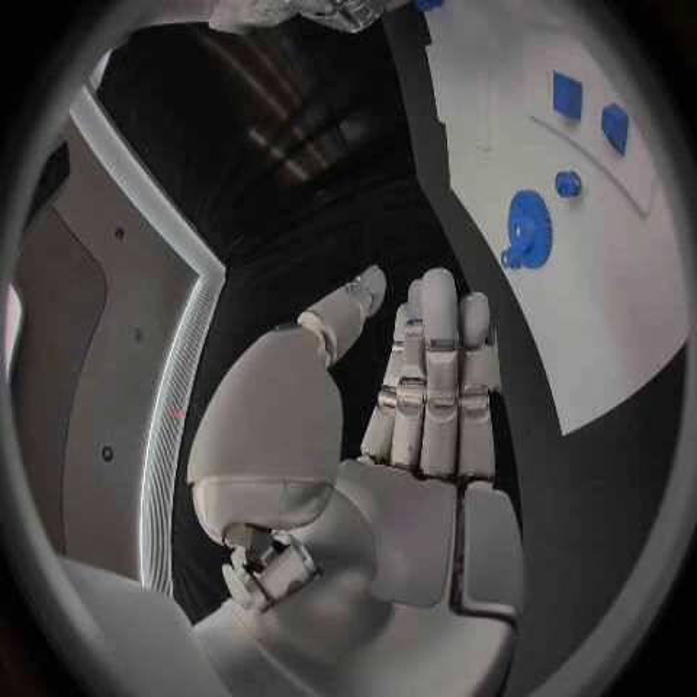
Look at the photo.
Point (x=519, y=376) is at a depth of 22 centimeters.
Between point (x=325, y=143) and point (x=212, y=333), the one that lies farther from the camera is point (x=212, y=333).
Relative to the camera, point (x=246, y=285) sits at a depth of 121 centimeters.
